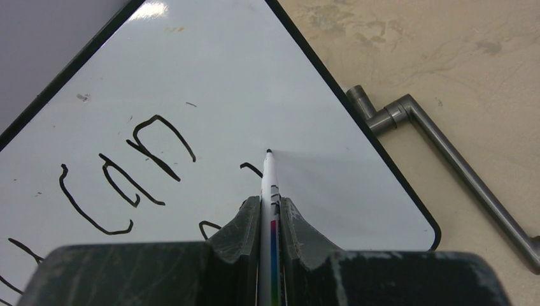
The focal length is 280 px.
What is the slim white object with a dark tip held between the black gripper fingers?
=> A marker pen
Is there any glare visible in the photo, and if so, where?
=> Yes, there is a bright patch of reflected light near the top left.
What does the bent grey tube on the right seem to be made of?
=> It seems to be made of metal.
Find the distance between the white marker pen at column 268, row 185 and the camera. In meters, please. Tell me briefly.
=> Roughly 0.150 meters.
